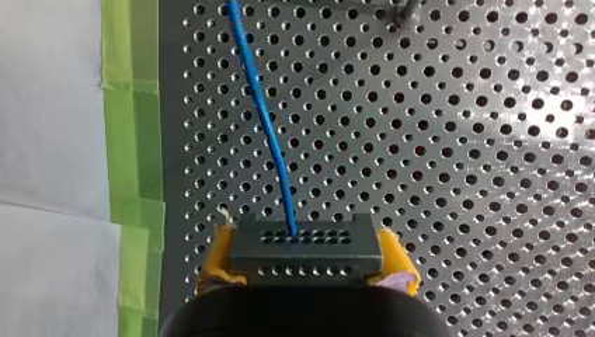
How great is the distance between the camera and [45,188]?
1.279ft

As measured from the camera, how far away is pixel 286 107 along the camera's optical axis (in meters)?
0.34

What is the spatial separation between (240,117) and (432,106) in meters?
0.15

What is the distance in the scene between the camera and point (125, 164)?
0.37m

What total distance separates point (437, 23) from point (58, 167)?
34.3 cm

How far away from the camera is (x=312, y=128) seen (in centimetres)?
34.1

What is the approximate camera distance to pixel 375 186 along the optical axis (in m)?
0.35

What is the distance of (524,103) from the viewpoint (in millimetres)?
314

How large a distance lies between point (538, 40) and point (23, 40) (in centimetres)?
41.5

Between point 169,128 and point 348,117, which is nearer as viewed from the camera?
point 348,117

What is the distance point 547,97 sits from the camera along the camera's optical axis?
12.26 inches

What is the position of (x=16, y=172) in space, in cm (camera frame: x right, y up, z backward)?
(-26.2, 0.8, -39.3)

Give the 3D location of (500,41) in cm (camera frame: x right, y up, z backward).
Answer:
(14.6, 10.1, -30.9)

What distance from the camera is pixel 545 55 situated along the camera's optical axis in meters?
0.31

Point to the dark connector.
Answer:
(305, 246)

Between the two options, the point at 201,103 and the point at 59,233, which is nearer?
the point at 201,103

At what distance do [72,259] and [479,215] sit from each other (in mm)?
367

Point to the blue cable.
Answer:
[263, 111]

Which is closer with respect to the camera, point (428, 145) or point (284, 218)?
point (428, 145)
